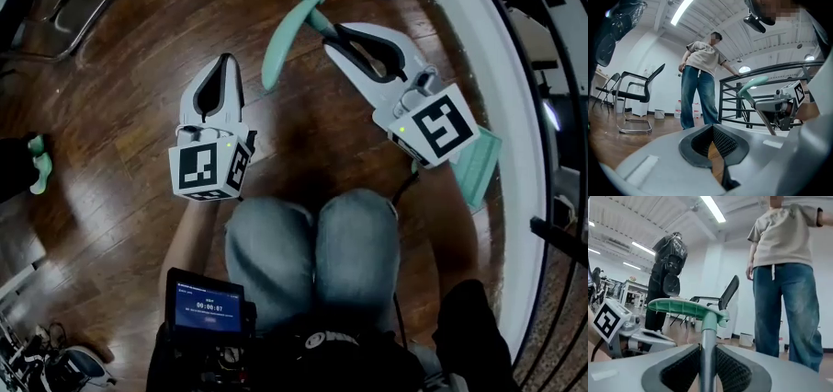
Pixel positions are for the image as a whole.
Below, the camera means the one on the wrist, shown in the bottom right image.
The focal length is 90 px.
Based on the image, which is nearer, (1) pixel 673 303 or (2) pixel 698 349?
(2) pixel 698 349

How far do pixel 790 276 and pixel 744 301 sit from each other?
1.514m

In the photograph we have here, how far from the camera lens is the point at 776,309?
0.512m

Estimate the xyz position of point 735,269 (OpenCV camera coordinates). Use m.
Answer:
(0.593, -0.590, 2.213)

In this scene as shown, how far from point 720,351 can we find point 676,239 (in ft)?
4.745

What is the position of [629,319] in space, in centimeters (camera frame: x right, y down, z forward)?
(-20.4, 6.2, 18.7)

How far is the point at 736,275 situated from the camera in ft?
3.475

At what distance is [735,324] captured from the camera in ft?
6.061

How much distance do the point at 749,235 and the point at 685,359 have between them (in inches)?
40.76

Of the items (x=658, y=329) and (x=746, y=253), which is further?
(x=746, y=253)

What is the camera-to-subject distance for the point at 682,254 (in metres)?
1.268

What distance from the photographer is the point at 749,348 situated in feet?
4.159

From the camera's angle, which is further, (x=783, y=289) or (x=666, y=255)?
(x=666, y=255)

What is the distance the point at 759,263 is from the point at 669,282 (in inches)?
37.46

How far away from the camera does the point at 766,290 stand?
0.528 m

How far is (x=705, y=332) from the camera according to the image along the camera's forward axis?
11.2 cm

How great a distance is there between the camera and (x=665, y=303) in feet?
0.428

